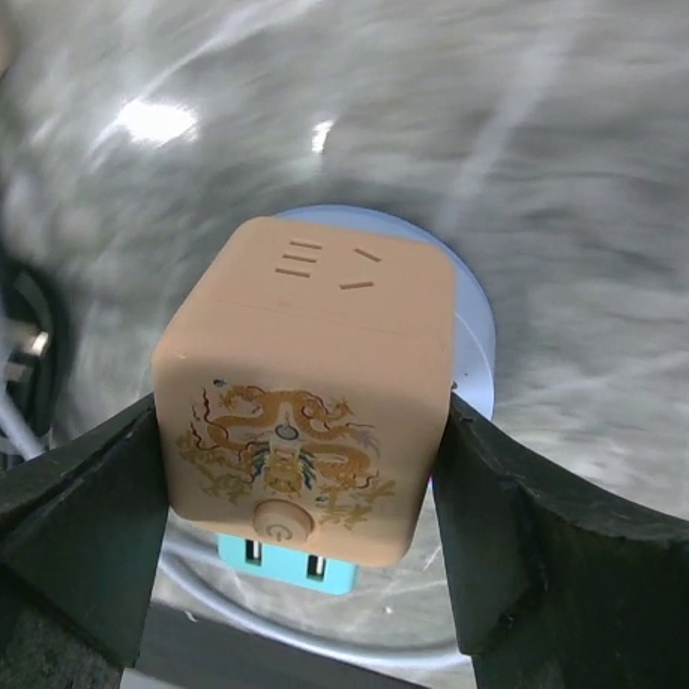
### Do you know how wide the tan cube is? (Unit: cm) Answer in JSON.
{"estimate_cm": 5.5}

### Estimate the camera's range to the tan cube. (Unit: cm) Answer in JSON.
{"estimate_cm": 10.5}

